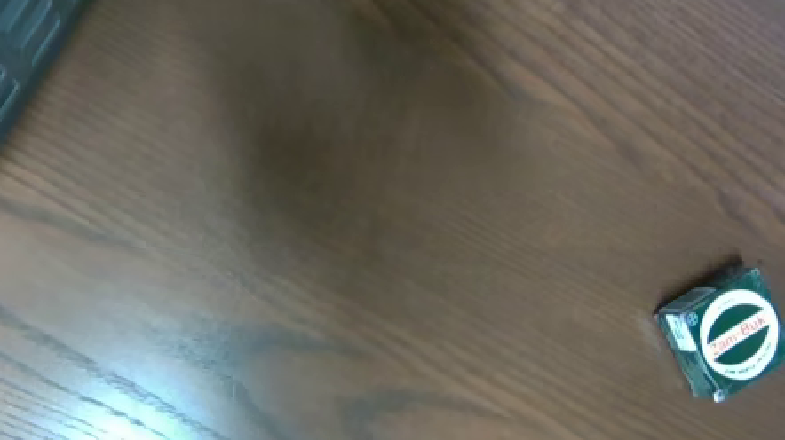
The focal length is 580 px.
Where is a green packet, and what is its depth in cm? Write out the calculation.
Pixel: (720, 323)
Edges: (678, 359), (776, 310)
Size in the image = sqrt((776 - 678)**2 + (359 - 310)**2) = 110 px
True size ~ 6.8 cm
Distance from the camera = focal length * true size / size in the image = 580 * 6.8 / 110 = 35.9 cm
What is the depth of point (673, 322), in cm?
35.5
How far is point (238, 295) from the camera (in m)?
0.330
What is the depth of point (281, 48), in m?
0.331
